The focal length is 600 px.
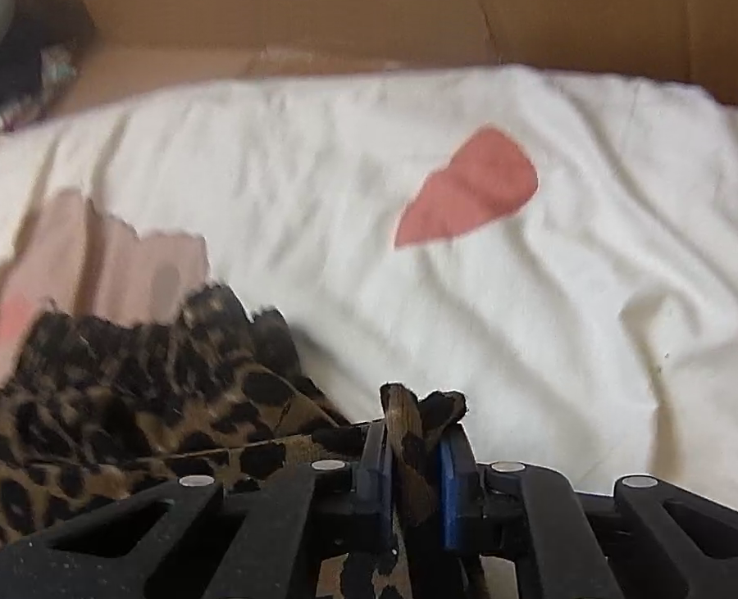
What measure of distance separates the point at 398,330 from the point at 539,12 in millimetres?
189

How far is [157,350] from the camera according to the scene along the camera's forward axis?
238 mm

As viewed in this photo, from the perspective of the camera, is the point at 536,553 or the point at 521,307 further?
the point at 521,307

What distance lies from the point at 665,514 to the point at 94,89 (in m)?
0.628

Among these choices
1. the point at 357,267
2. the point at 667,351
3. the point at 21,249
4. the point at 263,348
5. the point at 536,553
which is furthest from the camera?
the point at 21,249

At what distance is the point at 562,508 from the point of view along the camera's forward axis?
79 millimetres

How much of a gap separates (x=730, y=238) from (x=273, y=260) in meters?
0.206

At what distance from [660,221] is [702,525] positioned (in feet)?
0.581

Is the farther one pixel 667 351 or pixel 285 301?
pixel 285 301

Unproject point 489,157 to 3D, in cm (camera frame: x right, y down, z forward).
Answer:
(5.7, -6.8, 27.9)

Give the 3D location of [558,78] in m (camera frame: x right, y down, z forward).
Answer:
(0.098, -0.116, 0.292)

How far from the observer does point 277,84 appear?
1.280 ft

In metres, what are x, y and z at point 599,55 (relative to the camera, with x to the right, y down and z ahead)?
(0.123, -0.133, 0.292)

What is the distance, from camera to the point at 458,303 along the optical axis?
0.242 meters

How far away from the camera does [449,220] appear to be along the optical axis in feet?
0.882

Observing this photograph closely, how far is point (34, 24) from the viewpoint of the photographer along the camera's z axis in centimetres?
59.3

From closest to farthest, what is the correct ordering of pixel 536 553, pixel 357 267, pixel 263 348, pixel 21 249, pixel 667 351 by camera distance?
1. pixel 536 553
2. pixel 667 351
3. pixel 263 348
4. pixel 357 267
5. pixel 21 249

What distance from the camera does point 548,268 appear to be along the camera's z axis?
0.234 meters

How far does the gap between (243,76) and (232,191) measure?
0.159m

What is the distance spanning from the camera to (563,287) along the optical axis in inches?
8.93

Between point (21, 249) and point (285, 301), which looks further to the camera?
point (21, 249)

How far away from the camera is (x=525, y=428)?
0.204m

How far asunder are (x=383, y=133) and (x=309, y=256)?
3.32 inches
